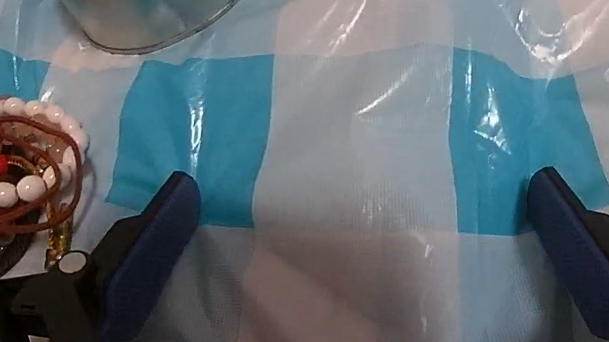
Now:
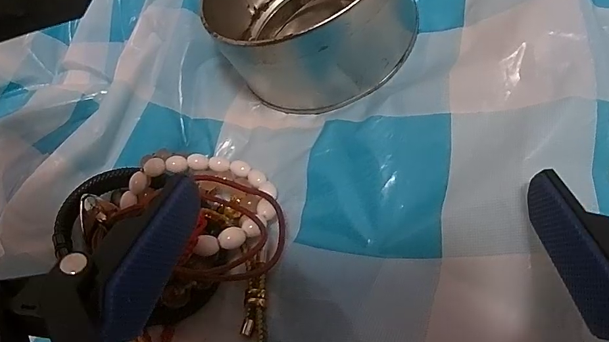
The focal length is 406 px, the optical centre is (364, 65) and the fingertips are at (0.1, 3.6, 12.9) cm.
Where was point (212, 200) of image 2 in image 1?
[28, 149]
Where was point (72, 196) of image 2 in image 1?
out of view
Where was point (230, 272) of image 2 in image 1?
[31, 228]
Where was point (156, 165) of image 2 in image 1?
out of view
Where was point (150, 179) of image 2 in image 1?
out of view
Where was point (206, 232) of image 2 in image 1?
[6, 178]
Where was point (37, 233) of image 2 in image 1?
out of view
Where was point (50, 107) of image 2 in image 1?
out of view
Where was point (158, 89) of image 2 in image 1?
out of view
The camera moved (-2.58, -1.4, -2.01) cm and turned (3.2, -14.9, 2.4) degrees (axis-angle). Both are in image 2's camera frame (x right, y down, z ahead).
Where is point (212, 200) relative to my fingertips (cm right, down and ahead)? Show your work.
In image 1: (28, 149)
Lens distortion: too large to triangulate
Estimated depth: about 13.8 cm
Right of the camera: about -5.7 cm
Down from the camera: about 5.0 cm
From the fingertips = (right, down, depth) - fingertips = (-5.7, 5.0, 13.8) - (0.1, 3.6, 12.9) = (-5.8, 1.4, 0.9) cm
If I closed now, would that point be between the fingertips? no
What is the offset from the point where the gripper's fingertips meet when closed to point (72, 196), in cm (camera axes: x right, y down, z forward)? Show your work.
In image 1: out of view, so can't triangulate
Estimated depth: about 13.5 cm
Right of the camera: about -12.6 cm
Down from the camera: about 5.7 cm
From the fingertips = (right, down, depth) - fingertips = (-12.6, 5.7, 13.5) - (0.1, 3.6, 12.9) = (-12.7, 2.1, 0.6) cm
If I closed now, would that point be between the fingertips? no
